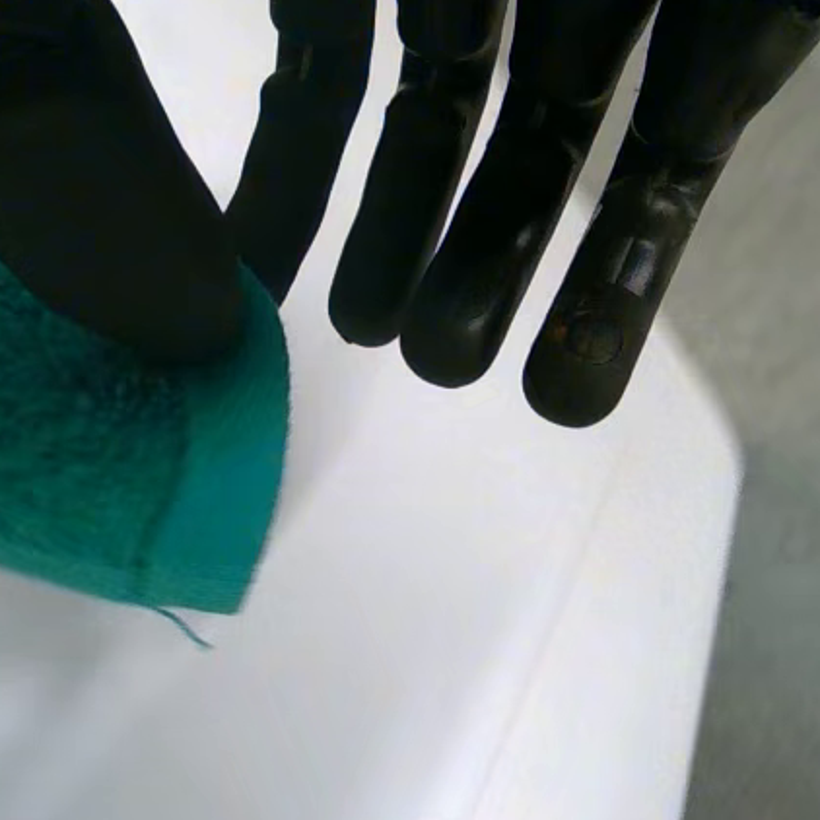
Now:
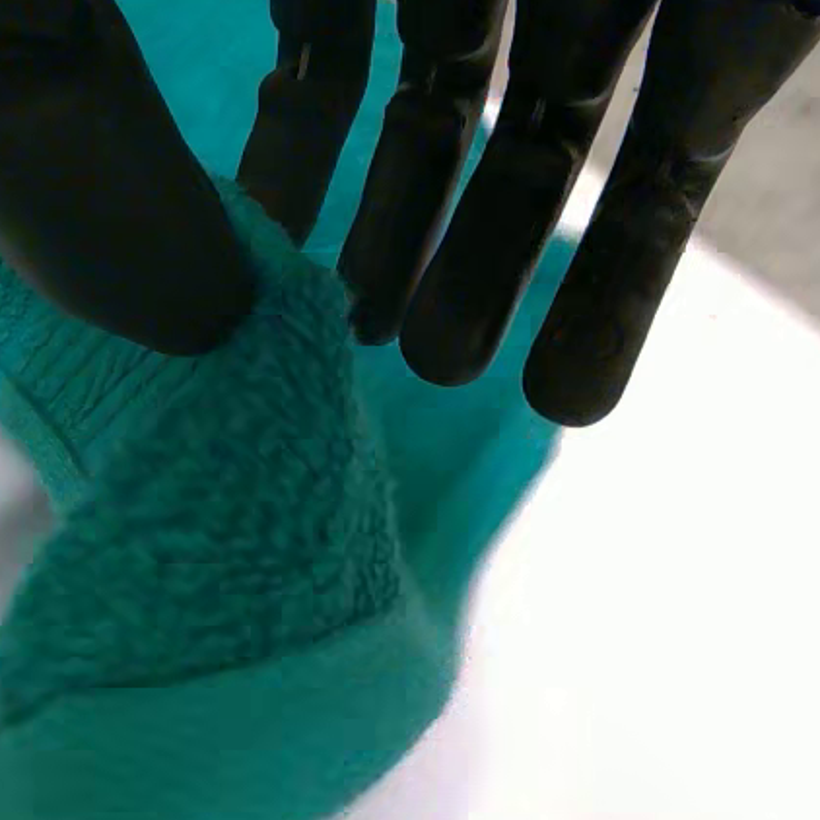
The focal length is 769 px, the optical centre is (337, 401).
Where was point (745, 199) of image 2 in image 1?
hidden
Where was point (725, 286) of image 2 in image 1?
hidden
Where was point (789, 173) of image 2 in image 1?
hidden
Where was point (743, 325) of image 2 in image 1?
hidden
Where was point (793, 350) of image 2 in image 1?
hidden
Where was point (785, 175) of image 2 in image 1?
hidden
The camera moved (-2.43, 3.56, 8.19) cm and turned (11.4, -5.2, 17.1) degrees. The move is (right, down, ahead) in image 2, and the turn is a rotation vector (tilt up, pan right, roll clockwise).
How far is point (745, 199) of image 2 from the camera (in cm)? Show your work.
Match in image 1: hidden, so can't triangulate
Depth by eye ≈ 53.0 cm
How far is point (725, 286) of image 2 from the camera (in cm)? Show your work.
Match in image 1: hidden, so can't triangulate
Depth by eye ≈ 49.5 cm
